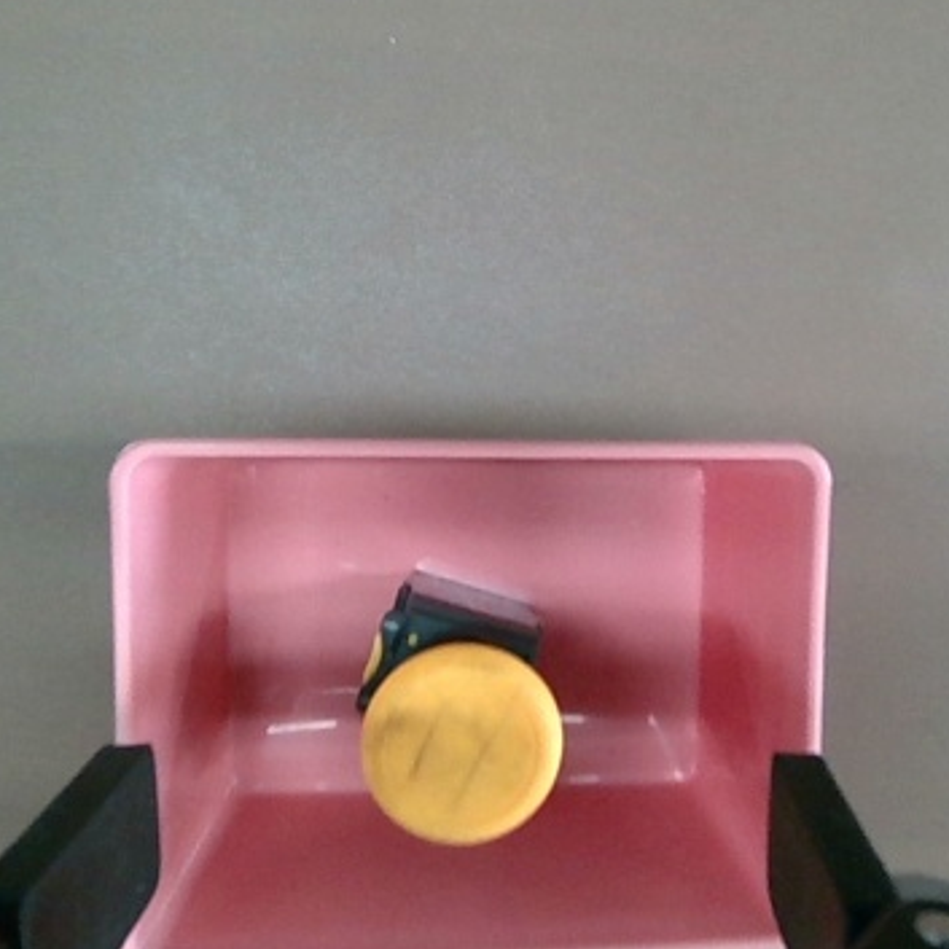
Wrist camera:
### Quick one: lateral offset from the jaws to the pink bin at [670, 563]?
1) left by 5 cm 2) right by 5 cm
2

### Along the approach direction, how far is the pink bin past the fingertips?
1) 6 cm 2) 12 cm
2

### How far is the yellow button at [461, 729] from the end effector fingertips?
1) 1 cm 2) 3 cm 3) 2 cm
2

